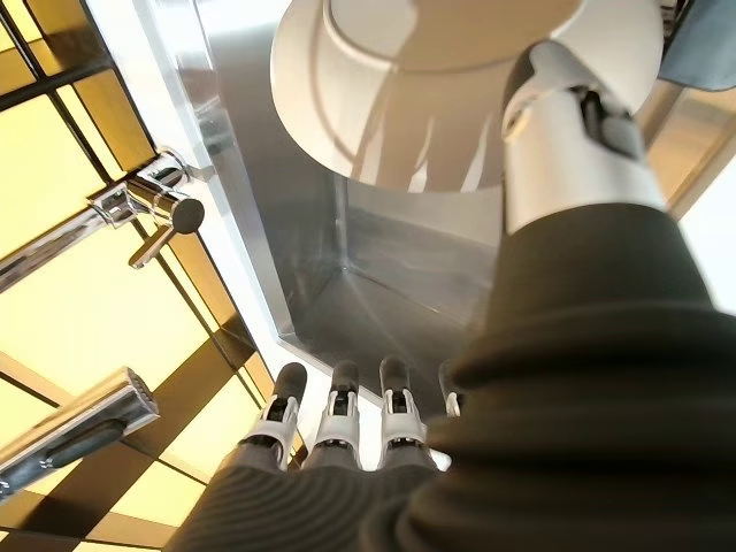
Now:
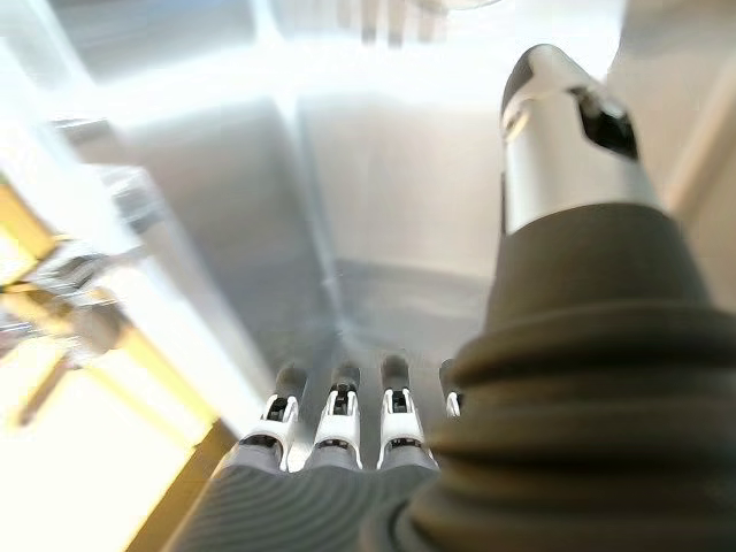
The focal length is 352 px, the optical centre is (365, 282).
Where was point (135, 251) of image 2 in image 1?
[207, 169]
